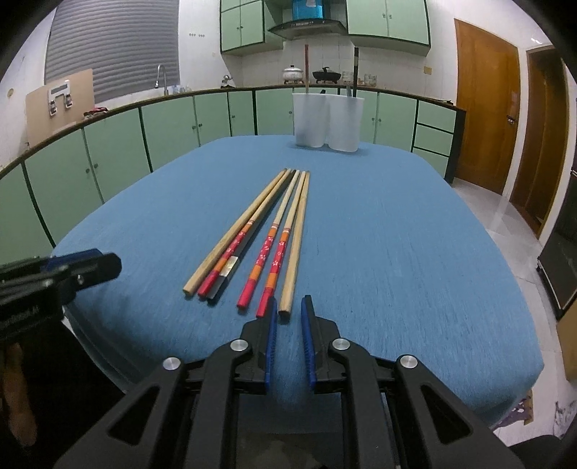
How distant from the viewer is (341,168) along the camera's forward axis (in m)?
0.333

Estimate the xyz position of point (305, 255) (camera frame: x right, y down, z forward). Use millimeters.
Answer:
(13, 8, 167)

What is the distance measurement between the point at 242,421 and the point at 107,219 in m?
0.307

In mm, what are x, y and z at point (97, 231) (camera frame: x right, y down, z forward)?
(-250, -19, 210)

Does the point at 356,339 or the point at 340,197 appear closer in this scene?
the point at 356,339

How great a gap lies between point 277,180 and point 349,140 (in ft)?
0.811

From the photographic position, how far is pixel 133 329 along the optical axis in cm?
11.2

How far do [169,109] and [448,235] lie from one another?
5.827 ft

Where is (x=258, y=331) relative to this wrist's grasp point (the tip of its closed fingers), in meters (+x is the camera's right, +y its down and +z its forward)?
(-0.014, 0.000, -0.040)

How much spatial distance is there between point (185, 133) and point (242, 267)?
69.47 inches

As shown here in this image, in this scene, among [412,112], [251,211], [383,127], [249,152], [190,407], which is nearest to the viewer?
[190,407]

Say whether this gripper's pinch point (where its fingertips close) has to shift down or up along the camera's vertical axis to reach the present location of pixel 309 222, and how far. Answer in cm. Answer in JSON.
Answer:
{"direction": "up", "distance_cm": 5.8}

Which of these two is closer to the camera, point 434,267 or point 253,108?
point 434,267

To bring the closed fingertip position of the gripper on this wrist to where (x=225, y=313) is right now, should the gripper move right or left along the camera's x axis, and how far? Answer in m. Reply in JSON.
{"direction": "left", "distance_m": 0.039}

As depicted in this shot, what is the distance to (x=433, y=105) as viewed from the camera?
1333 mm

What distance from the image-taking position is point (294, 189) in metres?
0.261

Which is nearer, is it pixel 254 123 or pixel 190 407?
pixel 190 407

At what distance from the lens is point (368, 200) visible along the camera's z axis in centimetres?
24.5

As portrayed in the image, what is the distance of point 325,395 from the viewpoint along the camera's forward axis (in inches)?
3.46

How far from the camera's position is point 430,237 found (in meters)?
0.185

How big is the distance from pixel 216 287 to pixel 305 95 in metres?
0.421

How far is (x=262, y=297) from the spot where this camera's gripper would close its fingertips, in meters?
0.018

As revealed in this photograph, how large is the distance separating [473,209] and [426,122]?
2.806 ft

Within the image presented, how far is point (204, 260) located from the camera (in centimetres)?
15.6

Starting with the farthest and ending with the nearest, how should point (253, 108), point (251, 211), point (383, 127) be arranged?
point (253, 108) → point (383, 127) → point (251, 211)

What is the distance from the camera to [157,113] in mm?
1166

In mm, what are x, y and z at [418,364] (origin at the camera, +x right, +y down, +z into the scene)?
(46, 42, 60)
